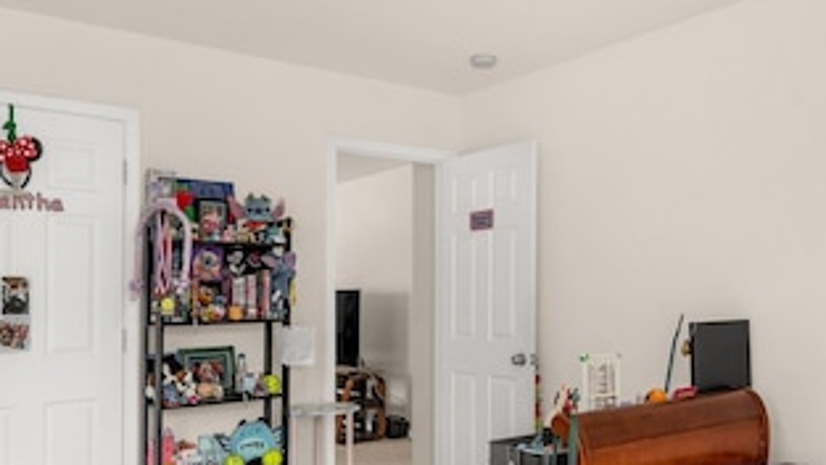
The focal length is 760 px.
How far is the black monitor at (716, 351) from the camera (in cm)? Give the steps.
Endpoints: (720, 319), (720, 391)
Real span ≈ 28.9 cm
Apparent span = 391 - 319 = 72 px
Distance from the camera = focal length × real span / apparent span = 760 × 28.9 / 72 = 305.1 cm
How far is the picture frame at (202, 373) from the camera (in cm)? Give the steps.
Endpoints: (176, 356), (235, 356)
Real span ≈ 27.3 cm
Apparent span = 235 - 176 = 59 px
Distance from the camera = focal length × real span / apparent span = 760 × 27.3 / 59 = 351.7 cm
